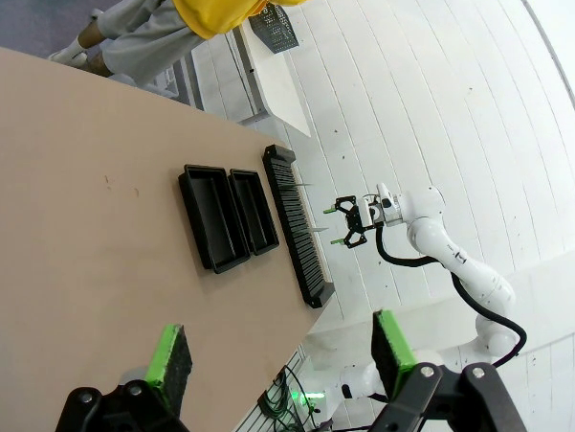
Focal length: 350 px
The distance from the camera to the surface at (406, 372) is 0.094 m.
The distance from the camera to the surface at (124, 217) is 0.432 m.
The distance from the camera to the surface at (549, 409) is 1.579 m.
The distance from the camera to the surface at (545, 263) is 1.651 m.
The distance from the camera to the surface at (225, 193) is 0.674 m.
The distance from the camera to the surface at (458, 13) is 1.777 m.
